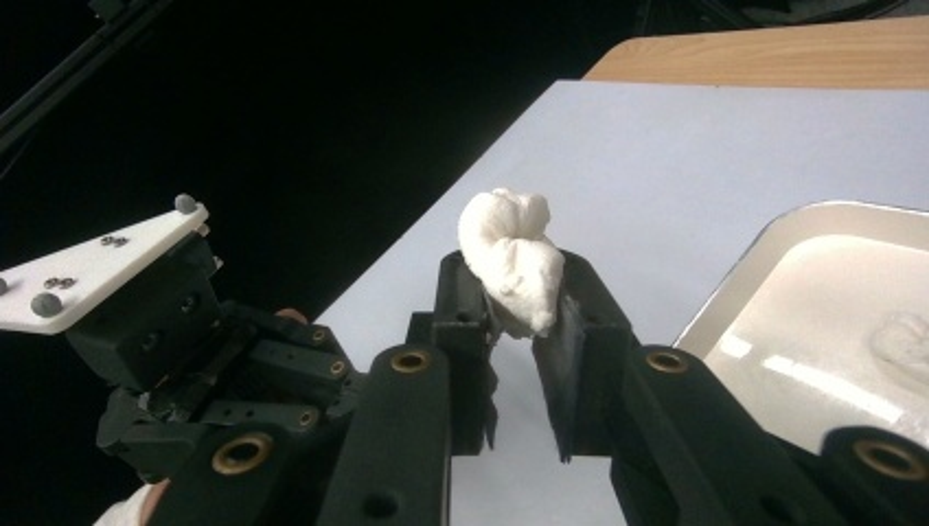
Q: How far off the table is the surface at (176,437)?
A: ~6.2 in
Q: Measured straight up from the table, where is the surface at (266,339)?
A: ~5.7 in
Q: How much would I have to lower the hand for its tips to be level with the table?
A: ~6.3 in
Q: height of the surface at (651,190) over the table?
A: ~0.0 in
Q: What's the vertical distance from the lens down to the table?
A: ~9.1 in
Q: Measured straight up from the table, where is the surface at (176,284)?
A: ~7.4 in
